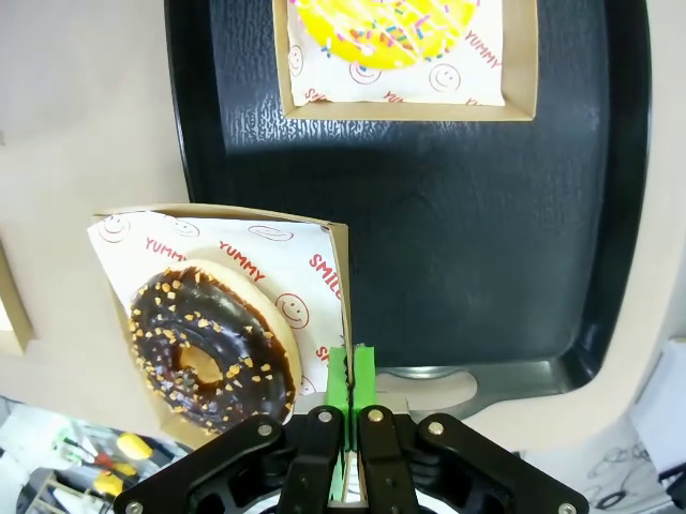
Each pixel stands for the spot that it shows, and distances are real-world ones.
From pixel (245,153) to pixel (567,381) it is 29.1 cm.
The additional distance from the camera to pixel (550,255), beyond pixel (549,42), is 5.8 cm.
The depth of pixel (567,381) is 26.7 cm.
